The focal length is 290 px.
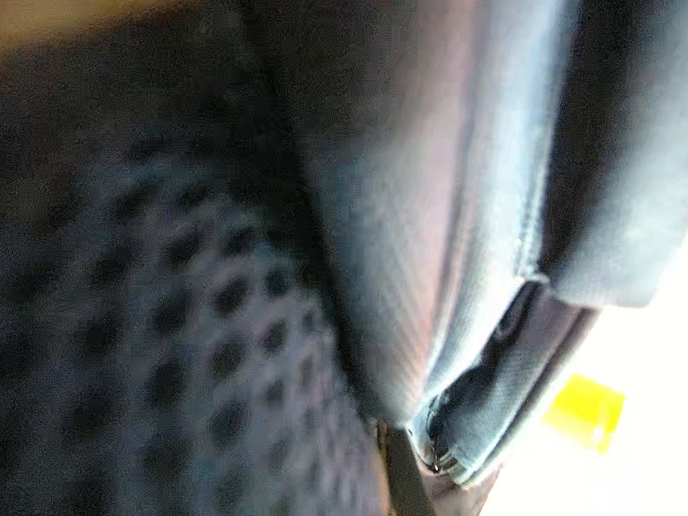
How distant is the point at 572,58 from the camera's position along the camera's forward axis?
46 millimetres

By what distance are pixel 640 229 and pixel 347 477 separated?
7.0 centimetres

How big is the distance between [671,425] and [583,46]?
835 millimetres

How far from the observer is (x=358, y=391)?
0.07m

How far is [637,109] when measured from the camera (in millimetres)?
45

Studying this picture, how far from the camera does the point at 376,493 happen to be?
63 millimetres

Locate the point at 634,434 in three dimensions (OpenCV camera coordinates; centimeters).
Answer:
(55.8, 32.0, 57.3)

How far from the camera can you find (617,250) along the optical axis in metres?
0.06

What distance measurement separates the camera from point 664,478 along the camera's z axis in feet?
1.75

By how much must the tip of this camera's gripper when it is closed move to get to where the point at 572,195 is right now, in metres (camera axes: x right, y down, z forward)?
(0.045, -0.060, -0.041)

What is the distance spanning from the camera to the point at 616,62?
0.04 metres

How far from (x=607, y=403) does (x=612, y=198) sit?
20.57 inches

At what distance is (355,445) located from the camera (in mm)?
65

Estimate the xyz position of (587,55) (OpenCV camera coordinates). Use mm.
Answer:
(38, -30, 46)

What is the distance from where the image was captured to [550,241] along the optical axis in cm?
6.2

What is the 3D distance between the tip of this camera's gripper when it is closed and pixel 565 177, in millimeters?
87

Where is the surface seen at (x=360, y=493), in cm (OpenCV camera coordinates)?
(0.3, 4.7, 6.2)

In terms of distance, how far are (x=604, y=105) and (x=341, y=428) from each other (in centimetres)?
7.2

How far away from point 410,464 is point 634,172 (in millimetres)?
73
